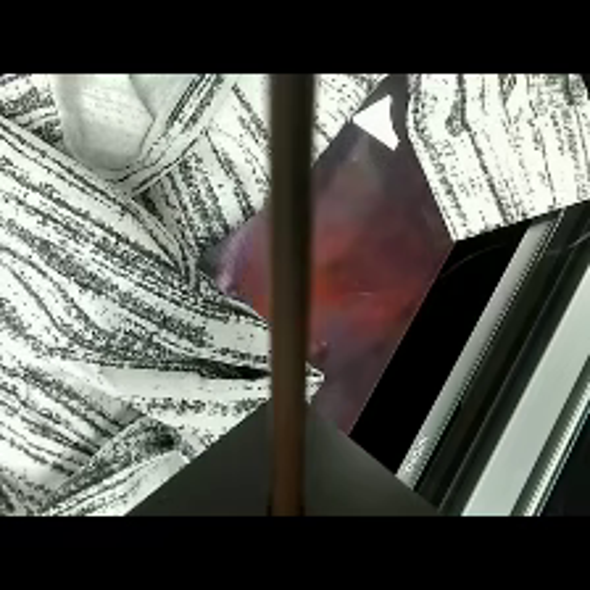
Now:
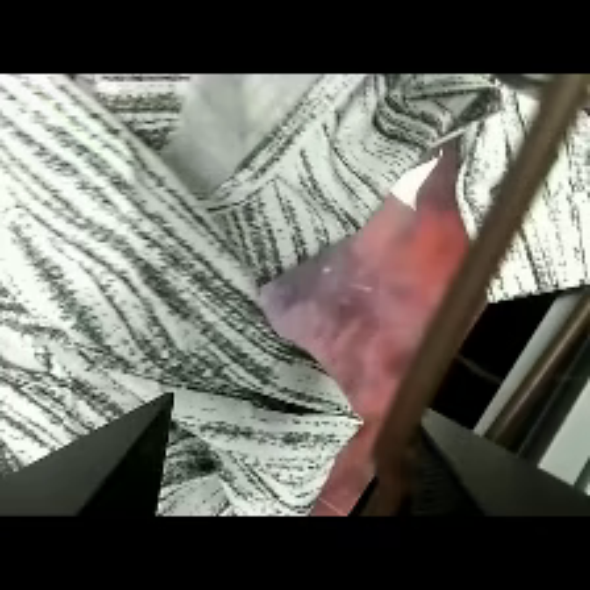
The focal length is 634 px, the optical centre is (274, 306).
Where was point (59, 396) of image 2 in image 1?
[11, 386]
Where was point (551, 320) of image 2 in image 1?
[525, 261]
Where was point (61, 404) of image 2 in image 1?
[15, 394]
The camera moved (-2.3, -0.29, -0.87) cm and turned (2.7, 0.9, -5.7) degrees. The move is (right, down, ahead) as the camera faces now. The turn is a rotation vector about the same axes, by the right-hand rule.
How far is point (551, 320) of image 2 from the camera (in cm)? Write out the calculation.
In image 1: (525, 261)
Lens distortion: small
Corrected for the turn = (525, 261) rotated by (-2.7, -0.9, 5.7) degrees = (515, 316)
Shift in x = 515 - 551 = -36 px
Pixels from centre = 515 - 274 = 241 px
Depth = (focal length * move right - pixels from centre * move ahead) / shift = (634 * (-2.3) - 241 * (-0.87)) / (-36) = (-1458.2 - (-209.67)) / (-36) = -1248.53 / (-36) = 34.7 cm
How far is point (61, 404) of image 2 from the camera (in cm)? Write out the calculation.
In image 1: (15, 394)
Lens distortion: small
Corrected for the turn = (15, 394) rotated by (-2.7, -0.9, 5.7) degrees = (-8, 398)
Shift in x = -8 - 61 = -69 px
Pixels from centre = -8 - 274 = -282 px
Depth = (focal length * move right - pixels from centre * move ahead) / shift = (634 * (-2.3) - (-282) * (-0.87)) / (-69) = (-1458.2 - 245.34) / (-69) = -1703.54 / (-69) = 24.7 cm
